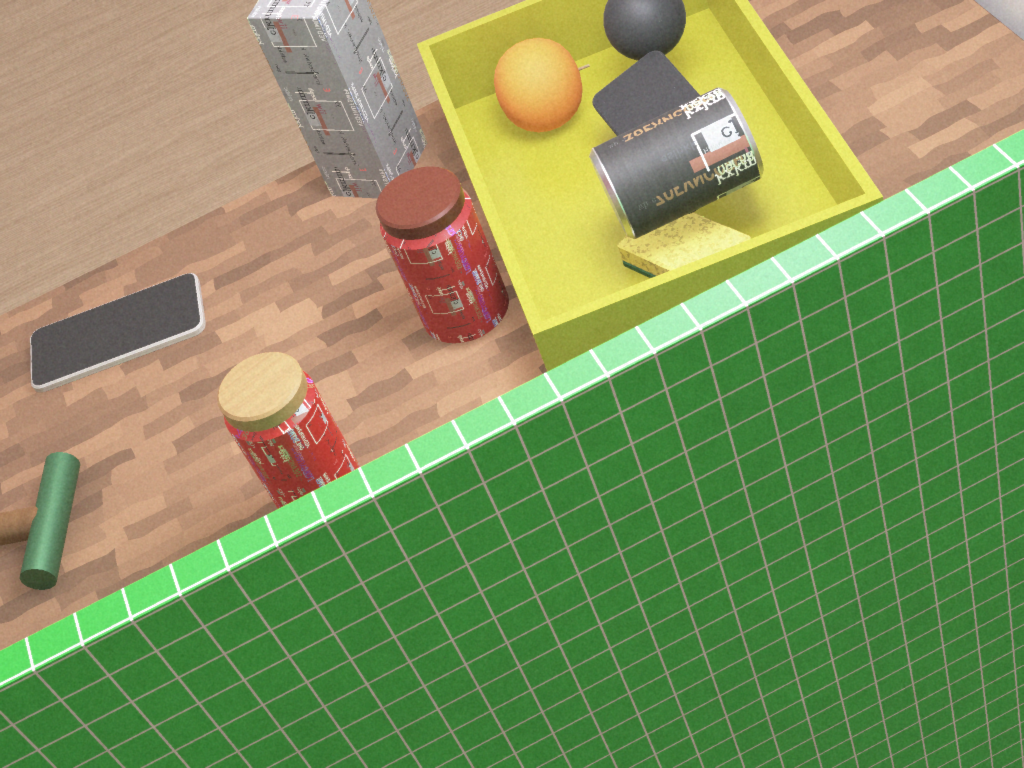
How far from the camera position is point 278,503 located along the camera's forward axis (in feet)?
3.741

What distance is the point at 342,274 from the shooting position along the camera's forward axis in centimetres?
134.7

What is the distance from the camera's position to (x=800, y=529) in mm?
879

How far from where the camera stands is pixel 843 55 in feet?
4.449

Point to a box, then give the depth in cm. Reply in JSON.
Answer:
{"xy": [341, 90], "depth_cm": 130.6}

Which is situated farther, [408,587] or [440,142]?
[440,142]

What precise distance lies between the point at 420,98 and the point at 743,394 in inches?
82.60

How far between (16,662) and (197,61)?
8.141 feet

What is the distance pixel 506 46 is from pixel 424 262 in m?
0.312

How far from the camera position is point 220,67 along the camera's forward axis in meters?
3.039

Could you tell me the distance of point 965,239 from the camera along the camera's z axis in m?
0.780

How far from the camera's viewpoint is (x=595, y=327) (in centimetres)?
114.7

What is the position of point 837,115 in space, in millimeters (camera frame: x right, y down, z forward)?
(261, -215, 1310)

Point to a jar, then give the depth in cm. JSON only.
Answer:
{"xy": [283, 427], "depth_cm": 107.7}

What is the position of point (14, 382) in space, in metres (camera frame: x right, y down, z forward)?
(-0.417, -0.001, 1.370)

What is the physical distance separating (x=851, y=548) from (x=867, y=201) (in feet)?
1.041

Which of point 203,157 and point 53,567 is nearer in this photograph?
point 53,567

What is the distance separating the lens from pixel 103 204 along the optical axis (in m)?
2.859

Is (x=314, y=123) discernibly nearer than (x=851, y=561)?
No
